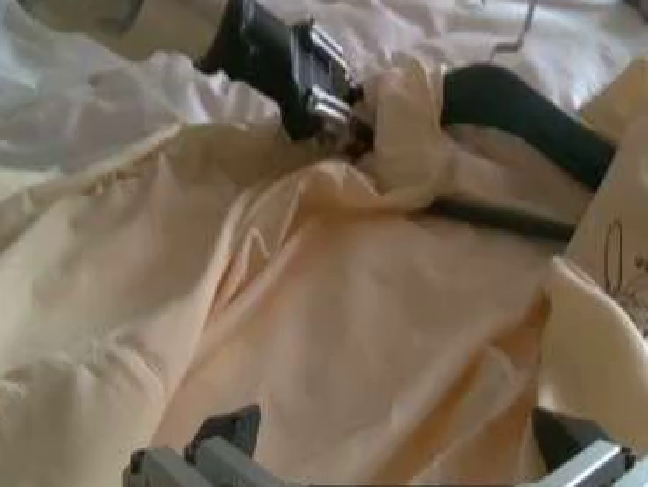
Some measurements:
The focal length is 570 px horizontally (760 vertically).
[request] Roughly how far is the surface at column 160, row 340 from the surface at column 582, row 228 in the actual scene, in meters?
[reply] 0.261 meters.
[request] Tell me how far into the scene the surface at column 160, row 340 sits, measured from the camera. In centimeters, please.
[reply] 30.1 centimeters.
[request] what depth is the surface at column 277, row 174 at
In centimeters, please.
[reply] 49.1 centimeters.
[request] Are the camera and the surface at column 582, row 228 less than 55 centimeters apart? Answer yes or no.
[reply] Yes.
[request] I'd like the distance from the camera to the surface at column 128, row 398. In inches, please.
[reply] 10.4 inches.
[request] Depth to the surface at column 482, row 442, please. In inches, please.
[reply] 9.8 inches.
